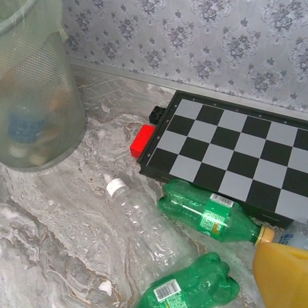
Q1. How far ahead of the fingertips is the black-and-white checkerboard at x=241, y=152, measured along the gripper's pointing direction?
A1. 322 mm

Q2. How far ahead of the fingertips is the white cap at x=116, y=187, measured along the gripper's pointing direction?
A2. 299 mm

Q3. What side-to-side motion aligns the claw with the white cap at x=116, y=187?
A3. Left: 4 mm

